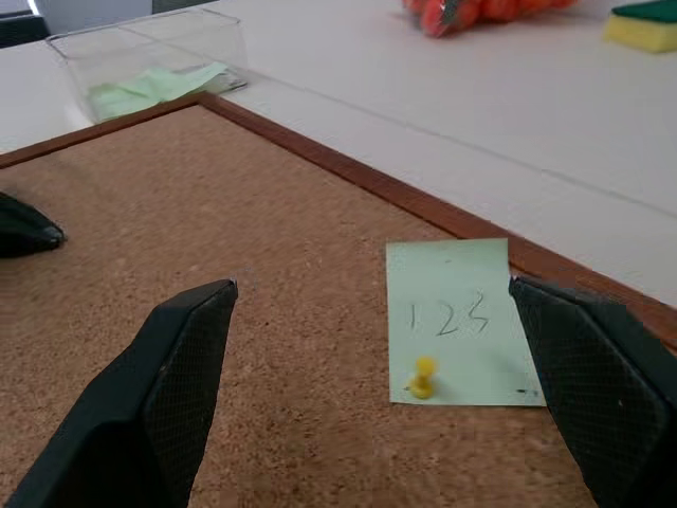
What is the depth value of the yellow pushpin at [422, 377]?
125mm
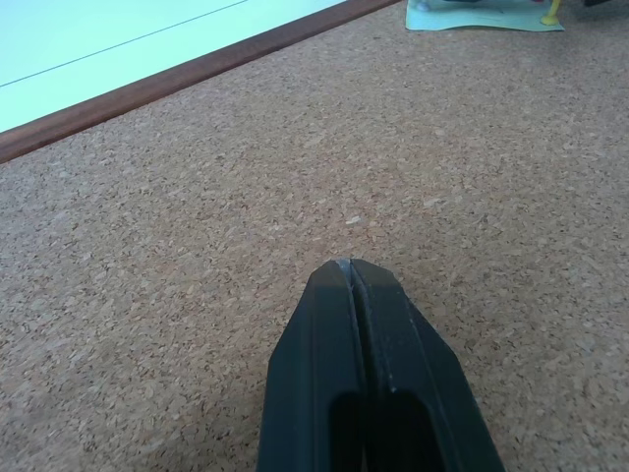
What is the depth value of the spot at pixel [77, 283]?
111mm
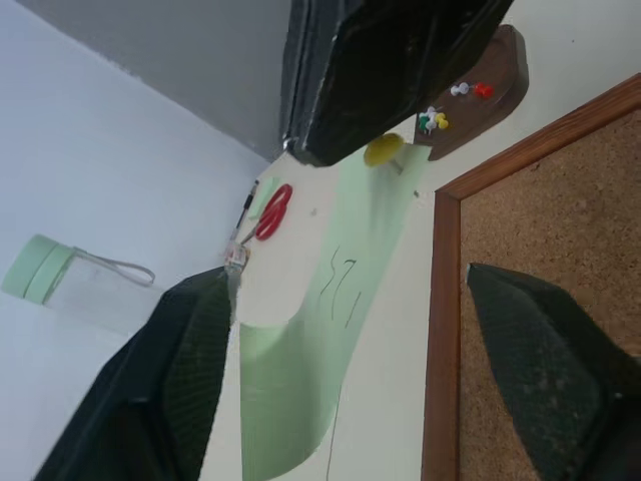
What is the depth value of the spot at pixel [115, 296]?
579mm
